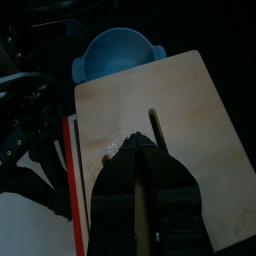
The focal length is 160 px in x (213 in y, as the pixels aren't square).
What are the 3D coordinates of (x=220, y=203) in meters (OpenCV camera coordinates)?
(0.070, 0.043, 0.118)

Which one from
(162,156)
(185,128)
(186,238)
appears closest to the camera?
(186,238)

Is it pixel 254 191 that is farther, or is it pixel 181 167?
pixel 254 191

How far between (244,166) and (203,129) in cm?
3.8

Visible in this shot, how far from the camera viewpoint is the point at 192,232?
0.068 m

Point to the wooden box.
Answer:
(160,130)

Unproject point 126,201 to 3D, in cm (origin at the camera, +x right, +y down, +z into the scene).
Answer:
(-0.1, 2.5, 7.2)

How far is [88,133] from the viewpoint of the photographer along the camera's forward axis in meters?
0.136

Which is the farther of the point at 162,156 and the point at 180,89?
the point at 180,89

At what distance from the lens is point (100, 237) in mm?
68

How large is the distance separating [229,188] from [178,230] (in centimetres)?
7.7

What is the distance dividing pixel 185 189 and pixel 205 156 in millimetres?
66

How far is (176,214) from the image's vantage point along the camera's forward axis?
0.236 ft

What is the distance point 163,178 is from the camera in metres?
0.080

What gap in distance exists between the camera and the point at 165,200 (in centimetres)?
7.2

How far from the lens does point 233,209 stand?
116mm

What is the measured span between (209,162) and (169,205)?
0.238 feet

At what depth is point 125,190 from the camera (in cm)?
7.4
